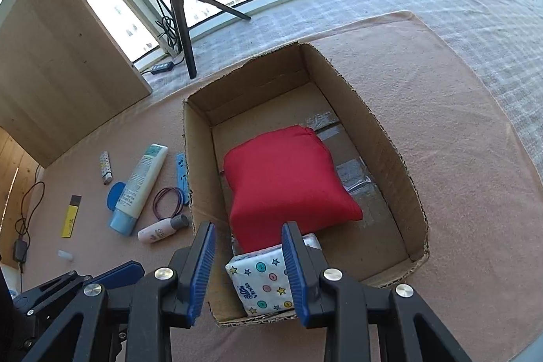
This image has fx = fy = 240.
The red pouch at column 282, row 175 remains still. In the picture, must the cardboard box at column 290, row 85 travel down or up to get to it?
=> Down.
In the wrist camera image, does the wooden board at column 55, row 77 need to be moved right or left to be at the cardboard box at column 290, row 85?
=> Right.
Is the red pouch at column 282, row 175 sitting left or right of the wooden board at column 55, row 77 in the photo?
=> Right.
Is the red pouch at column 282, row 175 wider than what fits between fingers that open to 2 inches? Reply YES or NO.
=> YES.
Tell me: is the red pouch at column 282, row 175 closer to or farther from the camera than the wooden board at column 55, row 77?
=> Closer.
